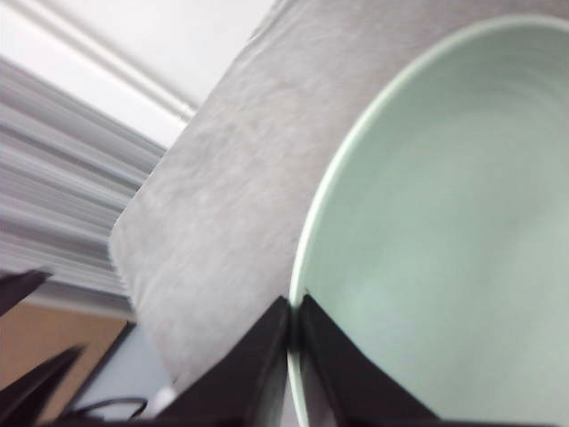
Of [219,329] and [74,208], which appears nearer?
[219,329]

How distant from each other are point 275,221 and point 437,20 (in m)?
0.302

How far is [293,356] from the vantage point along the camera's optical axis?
4.56 inches

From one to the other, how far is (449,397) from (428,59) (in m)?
0.132

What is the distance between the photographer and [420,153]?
15.8 cm

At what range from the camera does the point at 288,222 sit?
0.501 m

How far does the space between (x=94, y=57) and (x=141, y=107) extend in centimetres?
20.7

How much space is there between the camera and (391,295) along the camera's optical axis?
16.2 cm

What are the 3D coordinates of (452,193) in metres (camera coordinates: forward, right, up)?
(0.168, 0.070, 0.008)

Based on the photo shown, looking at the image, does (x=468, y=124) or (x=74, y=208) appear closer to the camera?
(x=468, y=124)

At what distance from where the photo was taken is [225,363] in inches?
3.30

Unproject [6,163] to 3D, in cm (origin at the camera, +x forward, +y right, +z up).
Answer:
(124.7, -83.9, 15.1)

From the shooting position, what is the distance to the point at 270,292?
484 mm

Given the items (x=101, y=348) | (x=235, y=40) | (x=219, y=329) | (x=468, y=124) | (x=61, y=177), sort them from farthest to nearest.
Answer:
1. (x=101, y=348)
2. (x=61, y=177)
3. (x=235, y=40)
4. (x=219, y=329)
5. (x=468, y=124)

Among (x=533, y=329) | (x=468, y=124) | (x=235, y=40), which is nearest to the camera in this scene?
(x=468, y=124)

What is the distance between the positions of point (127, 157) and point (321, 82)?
1076mm

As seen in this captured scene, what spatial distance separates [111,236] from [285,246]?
0.394 meters

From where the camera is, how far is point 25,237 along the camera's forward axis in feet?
4.602

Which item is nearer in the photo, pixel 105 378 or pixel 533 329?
pixel 533 329

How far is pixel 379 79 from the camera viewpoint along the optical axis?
0.488 m

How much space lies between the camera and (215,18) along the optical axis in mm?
1201

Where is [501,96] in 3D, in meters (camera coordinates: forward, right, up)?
(0.160, 0.086, 0.046)

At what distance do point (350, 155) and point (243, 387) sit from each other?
3.32 inches
